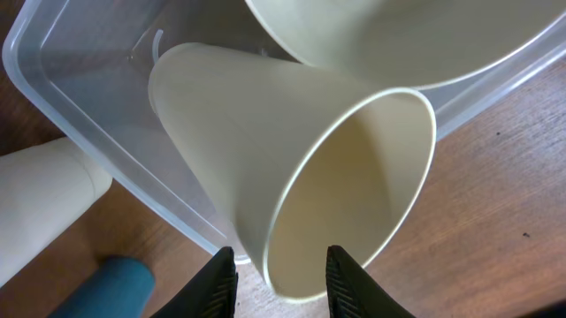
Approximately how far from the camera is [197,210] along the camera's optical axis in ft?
0.646

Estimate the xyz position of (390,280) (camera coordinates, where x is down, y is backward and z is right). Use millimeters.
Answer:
(133, -314, 117)

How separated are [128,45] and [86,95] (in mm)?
71

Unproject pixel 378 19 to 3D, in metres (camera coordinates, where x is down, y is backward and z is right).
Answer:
(-0.092, -0.187, 0.062)

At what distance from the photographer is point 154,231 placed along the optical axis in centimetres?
32.1

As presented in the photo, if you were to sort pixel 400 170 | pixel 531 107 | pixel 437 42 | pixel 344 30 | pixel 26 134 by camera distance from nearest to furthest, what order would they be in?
pixel 400 170 < pixel 437 42 < pixel 344 30 < pixel 531 107 < pixel 26 134

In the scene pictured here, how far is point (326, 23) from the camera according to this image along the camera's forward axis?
18.8 centimetres

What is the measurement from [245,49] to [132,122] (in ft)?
0.415

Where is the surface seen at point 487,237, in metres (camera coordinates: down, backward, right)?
(0.076, -0.279, 0.200)

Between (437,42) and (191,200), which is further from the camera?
(191,200)

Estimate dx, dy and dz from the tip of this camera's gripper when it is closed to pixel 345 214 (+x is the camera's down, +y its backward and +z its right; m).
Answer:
(-0.007, -0.047, 0.031)

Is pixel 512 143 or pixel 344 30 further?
pixel 512 143

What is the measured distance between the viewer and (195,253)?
0.327m

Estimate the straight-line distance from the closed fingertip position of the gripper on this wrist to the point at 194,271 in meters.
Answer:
0.284

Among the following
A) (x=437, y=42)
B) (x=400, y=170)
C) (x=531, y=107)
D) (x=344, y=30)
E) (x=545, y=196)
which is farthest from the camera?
(x=545, y=196)

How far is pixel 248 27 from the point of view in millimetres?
224

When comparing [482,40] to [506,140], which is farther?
[506,140]

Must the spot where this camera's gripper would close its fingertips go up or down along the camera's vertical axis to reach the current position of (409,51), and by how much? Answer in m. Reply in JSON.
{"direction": "up", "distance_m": 0.095}

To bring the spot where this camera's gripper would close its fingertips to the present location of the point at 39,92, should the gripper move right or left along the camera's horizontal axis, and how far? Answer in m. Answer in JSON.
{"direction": "left", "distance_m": 0.136}

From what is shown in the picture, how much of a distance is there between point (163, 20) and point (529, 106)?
301mm

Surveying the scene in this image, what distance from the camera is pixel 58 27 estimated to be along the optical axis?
0.185 metres

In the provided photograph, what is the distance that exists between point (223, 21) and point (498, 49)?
18.3cm

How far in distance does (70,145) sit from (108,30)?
0.113 metres

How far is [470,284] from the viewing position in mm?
305

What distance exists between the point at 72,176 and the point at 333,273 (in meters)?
0.256

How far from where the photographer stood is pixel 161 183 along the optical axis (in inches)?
7.46

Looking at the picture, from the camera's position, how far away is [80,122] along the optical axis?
0.560ft
